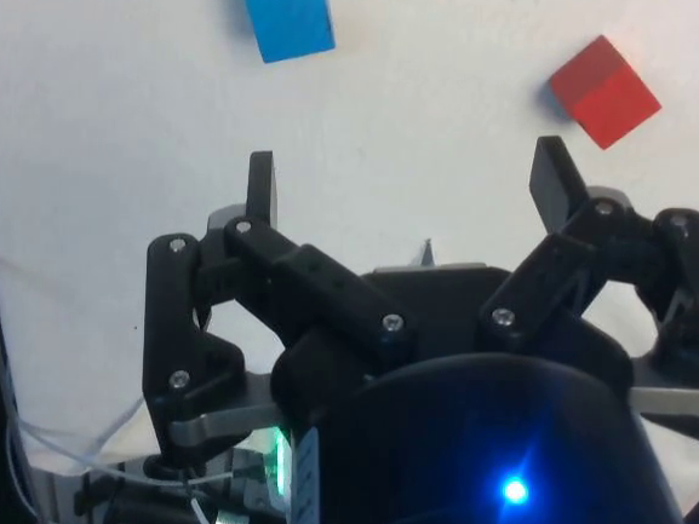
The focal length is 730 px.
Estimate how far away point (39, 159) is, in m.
0.59
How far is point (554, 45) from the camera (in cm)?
53.9
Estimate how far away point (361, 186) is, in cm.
61.1
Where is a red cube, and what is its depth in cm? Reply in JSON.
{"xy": [597, 87], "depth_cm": 50.8}
